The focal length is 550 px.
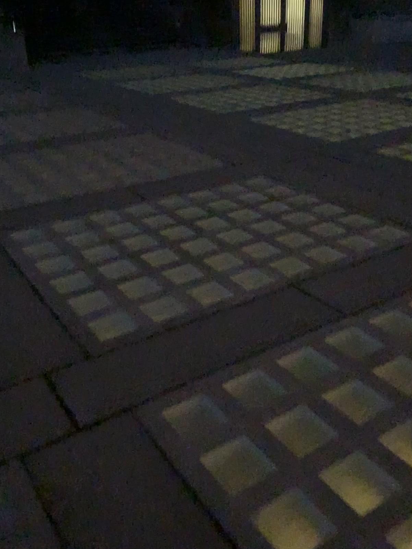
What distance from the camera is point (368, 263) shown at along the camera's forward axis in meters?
3.11

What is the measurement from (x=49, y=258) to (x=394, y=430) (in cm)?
219

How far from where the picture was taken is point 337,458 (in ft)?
5.91

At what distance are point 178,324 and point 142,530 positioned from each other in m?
1.12

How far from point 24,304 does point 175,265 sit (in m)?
0.86

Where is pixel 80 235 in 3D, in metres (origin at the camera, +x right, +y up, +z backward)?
(-0.82, 0.26, -3.59)

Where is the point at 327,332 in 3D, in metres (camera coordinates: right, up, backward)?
(0.55, -0.26, -2.48)

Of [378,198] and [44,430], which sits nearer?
[44,430]

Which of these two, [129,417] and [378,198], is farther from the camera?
[378,198]

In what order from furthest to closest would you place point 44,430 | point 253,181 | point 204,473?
point 253,181
point 44,430
point 204,473

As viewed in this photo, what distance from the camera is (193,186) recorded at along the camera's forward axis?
4.45 m

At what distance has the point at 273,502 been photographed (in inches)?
65.2

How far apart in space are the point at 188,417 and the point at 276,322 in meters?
0.75

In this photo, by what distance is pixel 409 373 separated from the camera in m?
2.18

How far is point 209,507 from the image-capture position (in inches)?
64.7

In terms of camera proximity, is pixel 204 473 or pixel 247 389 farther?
pixel 247 389

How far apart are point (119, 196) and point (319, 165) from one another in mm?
1858

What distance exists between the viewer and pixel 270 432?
192cm

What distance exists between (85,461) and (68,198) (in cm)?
278

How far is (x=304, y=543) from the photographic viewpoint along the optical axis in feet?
5.01

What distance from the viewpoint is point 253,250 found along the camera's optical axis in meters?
3.33

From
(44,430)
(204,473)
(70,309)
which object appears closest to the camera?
(204,473)

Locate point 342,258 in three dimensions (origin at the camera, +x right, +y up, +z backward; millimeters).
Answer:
(801, 97, -3182)
